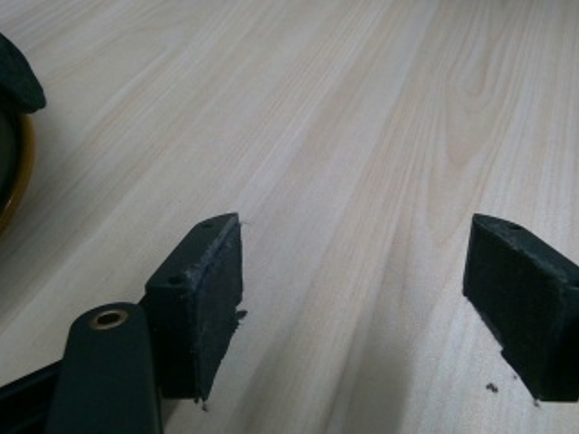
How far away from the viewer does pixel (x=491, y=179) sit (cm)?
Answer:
16.5 cm from the camera.
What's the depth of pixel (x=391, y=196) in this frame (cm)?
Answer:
Somewhere near 16.1 cm.
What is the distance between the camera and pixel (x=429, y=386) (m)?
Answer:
Maybe 0.120 m.
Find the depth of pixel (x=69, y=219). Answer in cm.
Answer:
Close to 15.6 cm.
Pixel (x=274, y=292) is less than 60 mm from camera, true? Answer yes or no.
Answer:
No.
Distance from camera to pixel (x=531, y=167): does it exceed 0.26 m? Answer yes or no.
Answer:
No.
